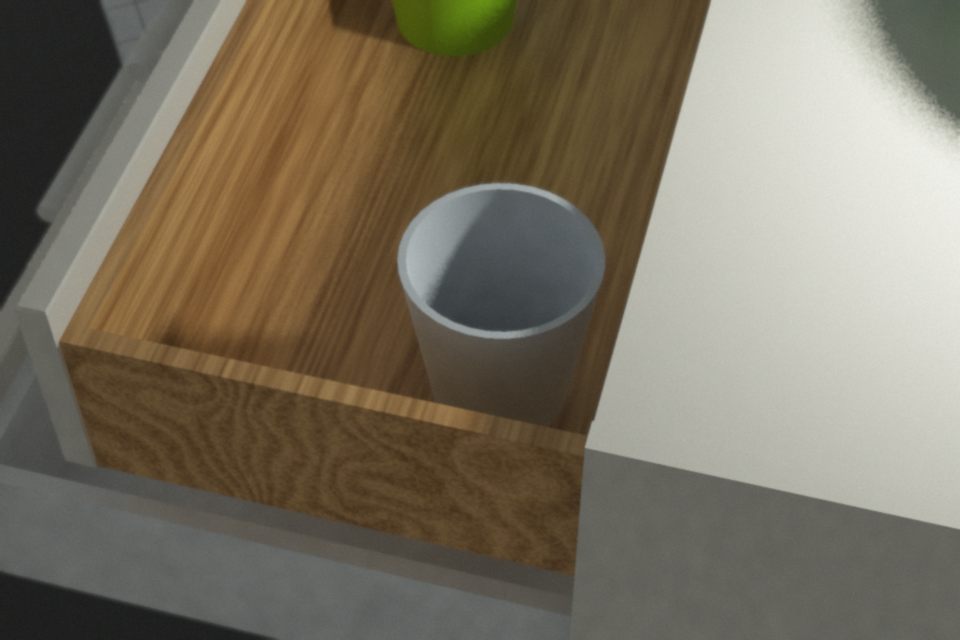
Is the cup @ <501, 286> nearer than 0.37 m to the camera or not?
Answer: no
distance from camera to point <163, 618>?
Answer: 1.759 m from the camera.
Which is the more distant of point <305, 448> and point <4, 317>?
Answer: My answer is point <4, 317>.
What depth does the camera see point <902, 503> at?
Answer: Maybe 0.493 m.
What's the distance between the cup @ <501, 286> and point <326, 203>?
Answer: They're about 0.108 m apart.
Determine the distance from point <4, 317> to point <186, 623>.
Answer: Straight line: 1.117 m.
